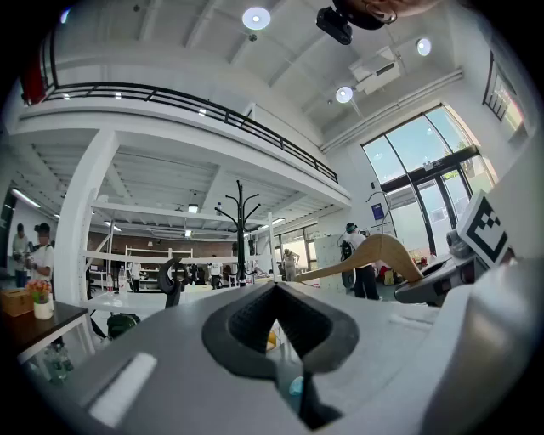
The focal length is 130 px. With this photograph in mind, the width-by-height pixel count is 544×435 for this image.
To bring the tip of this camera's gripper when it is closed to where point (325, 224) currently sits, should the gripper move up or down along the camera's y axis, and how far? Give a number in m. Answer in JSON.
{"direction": "down", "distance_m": 0.216}

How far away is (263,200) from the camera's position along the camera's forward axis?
10.810 ft

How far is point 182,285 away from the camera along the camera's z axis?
52.8 centimetres

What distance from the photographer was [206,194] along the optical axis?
2467mm

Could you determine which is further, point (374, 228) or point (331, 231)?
point (331, 231)

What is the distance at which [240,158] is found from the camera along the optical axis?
1.515 meters

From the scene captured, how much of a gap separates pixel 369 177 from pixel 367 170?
0.259 metres

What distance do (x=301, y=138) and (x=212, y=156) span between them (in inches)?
127.59

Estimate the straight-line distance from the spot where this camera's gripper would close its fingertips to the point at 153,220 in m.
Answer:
1.619

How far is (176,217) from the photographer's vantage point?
3.475 feet

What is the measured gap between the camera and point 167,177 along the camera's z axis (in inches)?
73.36

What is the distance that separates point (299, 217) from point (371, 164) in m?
3.219

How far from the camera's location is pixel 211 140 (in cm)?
130.9

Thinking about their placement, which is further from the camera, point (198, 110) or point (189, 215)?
point (198, 110)

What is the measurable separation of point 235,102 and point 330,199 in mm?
3399

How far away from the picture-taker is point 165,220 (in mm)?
1117

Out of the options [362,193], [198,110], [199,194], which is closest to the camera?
[198,110]

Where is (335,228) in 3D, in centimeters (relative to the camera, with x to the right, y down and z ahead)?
(205.3, 36.9, 400.3)

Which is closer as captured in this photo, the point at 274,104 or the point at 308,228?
the point at 274,104

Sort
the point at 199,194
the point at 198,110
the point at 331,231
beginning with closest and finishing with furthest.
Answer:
the point at 198,110
the point at 199,194
the point at 331,231

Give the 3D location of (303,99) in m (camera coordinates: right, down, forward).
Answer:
(0.919, -3.645, 3.105)

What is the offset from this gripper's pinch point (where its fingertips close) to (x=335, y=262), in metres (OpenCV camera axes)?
(1.881, 1.351, 3.462)

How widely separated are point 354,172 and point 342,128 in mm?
1643

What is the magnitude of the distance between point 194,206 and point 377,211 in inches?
181.67

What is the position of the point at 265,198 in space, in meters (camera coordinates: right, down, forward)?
(-0.196, -0.474, 3.215)

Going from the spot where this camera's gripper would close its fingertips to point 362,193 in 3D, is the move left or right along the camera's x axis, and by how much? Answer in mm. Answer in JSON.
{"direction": "right", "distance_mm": 2705}

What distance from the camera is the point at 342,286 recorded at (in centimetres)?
327.7
